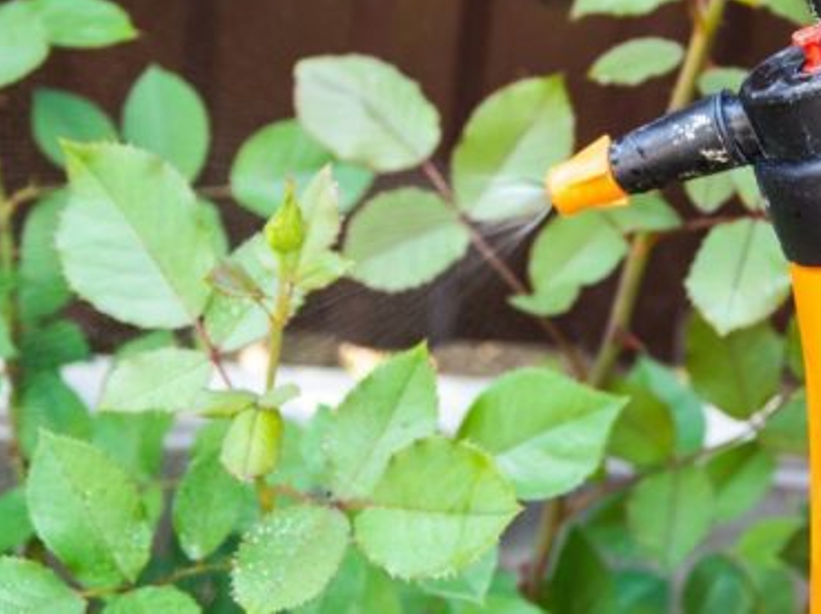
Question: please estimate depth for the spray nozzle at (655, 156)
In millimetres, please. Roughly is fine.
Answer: The depth is 726 millimeters.

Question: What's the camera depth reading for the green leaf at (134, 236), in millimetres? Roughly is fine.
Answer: That's 776 millimeters.

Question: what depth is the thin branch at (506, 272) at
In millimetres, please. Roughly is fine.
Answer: The thin branch at (506, 272) sits about 965 millimeters away.

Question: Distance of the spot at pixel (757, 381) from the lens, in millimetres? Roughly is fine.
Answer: I'd estimate 991 millimeters.

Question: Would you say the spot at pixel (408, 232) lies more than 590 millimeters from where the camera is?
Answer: Yes

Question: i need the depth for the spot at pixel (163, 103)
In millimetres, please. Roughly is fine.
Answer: It's about 942 millimeters away.

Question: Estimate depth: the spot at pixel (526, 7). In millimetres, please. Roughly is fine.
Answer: Approximately 1273 millimeters.

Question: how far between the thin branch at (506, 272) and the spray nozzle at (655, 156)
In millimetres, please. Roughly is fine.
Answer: That's roughly 245 millimeters.

